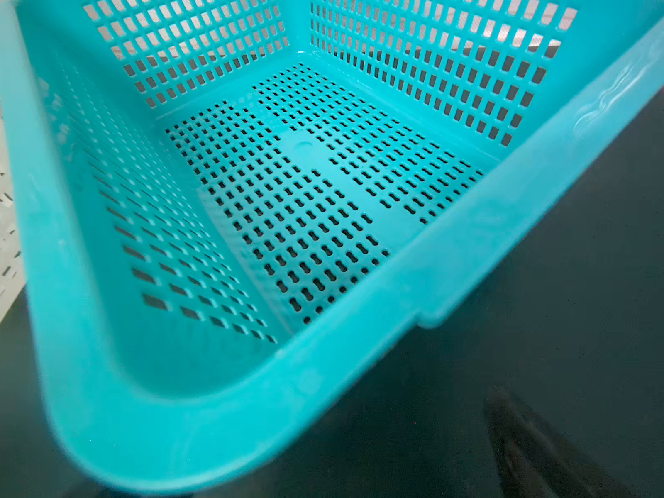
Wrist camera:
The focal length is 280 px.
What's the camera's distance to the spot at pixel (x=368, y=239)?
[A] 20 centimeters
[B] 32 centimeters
[A] 20 centimeters
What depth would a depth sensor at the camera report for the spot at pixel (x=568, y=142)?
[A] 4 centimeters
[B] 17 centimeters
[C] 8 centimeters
[C] 8 centimeters
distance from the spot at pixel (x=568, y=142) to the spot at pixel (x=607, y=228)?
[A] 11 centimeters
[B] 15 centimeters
[B] 15 centimeters
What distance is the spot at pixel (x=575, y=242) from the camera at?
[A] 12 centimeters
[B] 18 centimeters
[B] 18 centimeters
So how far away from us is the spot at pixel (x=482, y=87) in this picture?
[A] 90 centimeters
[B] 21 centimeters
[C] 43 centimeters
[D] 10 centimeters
[B] 21 centimeters
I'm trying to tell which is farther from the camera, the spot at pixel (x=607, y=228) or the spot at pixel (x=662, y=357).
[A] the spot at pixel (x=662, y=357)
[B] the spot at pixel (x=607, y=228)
[B] the spot at pixel (x=607, y=228)
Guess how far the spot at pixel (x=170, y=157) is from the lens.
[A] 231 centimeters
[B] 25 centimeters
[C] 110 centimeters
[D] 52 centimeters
[B] 25 centimeters
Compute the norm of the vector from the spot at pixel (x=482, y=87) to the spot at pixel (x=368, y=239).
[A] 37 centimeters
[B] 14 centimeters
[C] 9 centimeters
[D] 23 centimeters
[B] 14 centimeters
